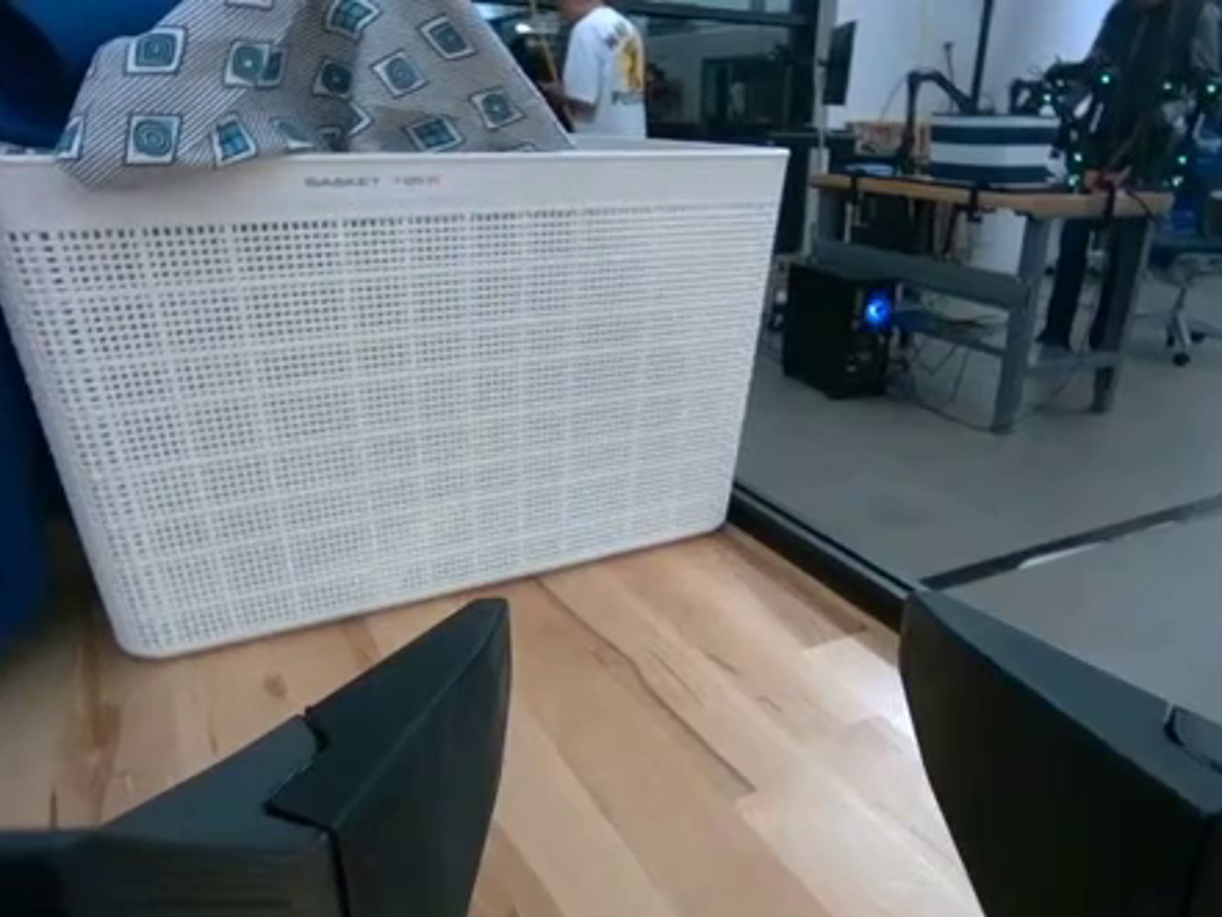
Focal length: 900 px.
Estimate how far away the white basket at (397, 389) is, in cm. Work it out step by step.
Actual size: about 32.8 cm
Edges: (41, 406), (745, 393)
Size in the image = sqrt((745 - 41)^2 + (406 - 393)^2) = 704 px
Distance = focal length * actual size / size in the image = 900 * 32.8 / 704 = 41.9 cm
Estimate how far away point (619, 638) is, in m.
0.442
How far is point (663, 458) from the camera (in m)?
0.498
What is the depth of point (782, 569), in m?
0.508
